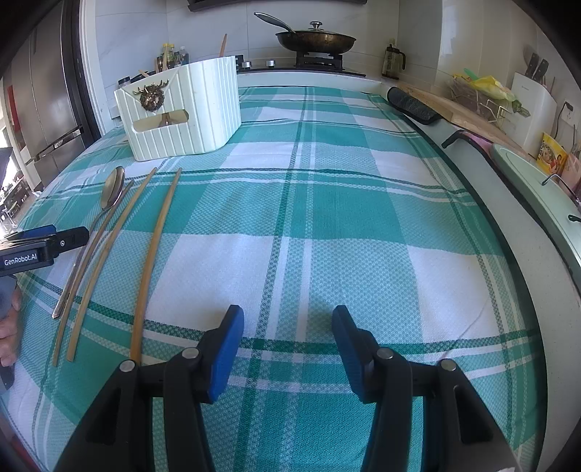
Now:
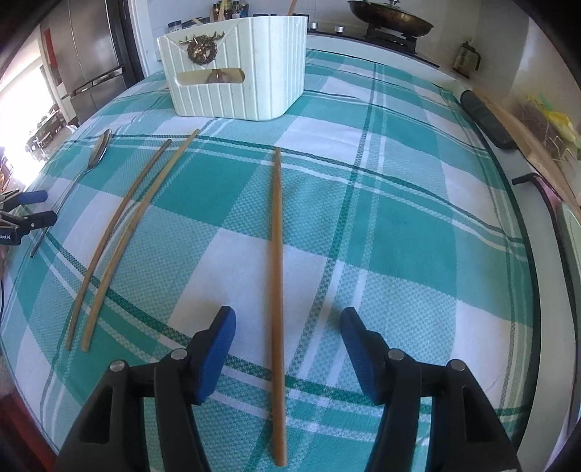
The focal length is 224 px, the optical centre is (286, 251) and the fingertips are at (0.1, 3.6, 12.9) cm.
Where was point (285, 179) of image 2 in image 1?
[231, 189]
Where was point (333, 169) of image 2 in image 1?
[271, 175]
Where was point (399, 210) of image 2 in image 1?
[333, 191]
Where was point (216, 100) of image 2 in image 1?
[168, 141]
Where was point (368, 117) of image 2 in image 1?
[298, 131]
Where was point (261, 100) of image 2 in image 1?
[205, 134]
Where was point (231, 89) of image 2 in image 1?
[179, 128]
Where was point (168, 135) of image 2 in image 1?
[131, 178]
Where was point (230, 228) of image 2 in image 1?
[189, 233]
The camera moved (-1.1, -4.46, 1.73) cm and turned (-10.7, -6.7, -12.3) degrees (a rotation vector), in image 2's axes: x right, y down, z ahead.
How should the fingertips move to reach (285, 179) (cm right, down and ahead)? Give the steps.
In image 1: (231, 189)
Lens distortion: small
Without the rotation = (231, 189) rotated by (10.7, 6.7, 12.3) degrees = (275, 134)
Shift in y = 134 - 179 = -45 px
Pixels from centre = 134 - 251 = -117 px
Depth = (focal length · move down - pixels from centre · move ahead) / shift = (224 · (-4.46) - (-117) · 1.73) / (-45) = (-999.04 - (-202.41)) / (-45) = -796.63 / (-45) = 17.7 cm
Right of the camera = (x - centre x) · depth / focal length = (285 - 286) · 17.7 / 224 = -0.1 cm
Down from the camera = (y - centre y) · depth / focal length = (179 - 251) · 17.7 / 224 = -5.7 cm
From the fingertips = (right, down, depth) - fingertips = (-0.1, -5.7, 17.7) - (0.1, 3.6, 12.9) = (-0.2, -9.3, 4.8) cm
Between the fingers? no
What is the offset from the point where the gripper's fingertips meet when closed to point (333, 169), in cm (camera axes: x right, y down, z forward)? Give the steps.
In image 1: (271, 175)
Lens distortion: small
Without the rotation = (271, 175) rotated by (10.7, 6.7, 12.3) degrees = (320, 126)
Shift in y = 126 - 169 = -43 px
Pixels from centre = 126 - 251 = -125 px
Depth = (focal length · move down - pixels from centre · move ahead) / shift = (224 · (-4.46) - (-125) · 1.73) / (-43) = (-999.04 - (-216.25)) / (-43) = -782.79 / (-43) = 18.2 cm
Right of the camera ≈ 4.1 cm
Down from the camera ≈ -7.1 cm
From the fingertips = (right, down, depth) - fingertips = (4.1, -7.1, 18.2) - (0.1, 3.6, 12.9) = (4.0, -10.7, 5.3) cm
Between the fingers? no
